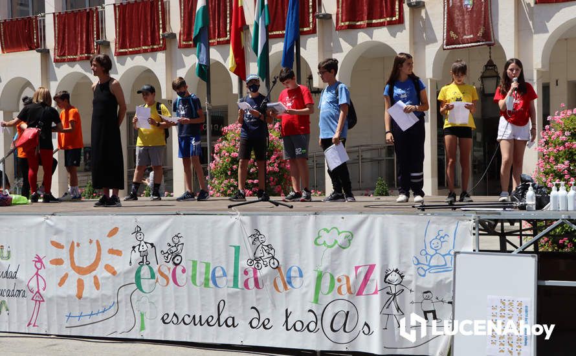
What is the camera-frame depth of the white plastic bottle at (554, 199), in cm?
575.0
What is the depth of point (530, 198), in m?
6.07
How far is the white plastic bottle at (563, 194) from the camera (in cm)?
570.7
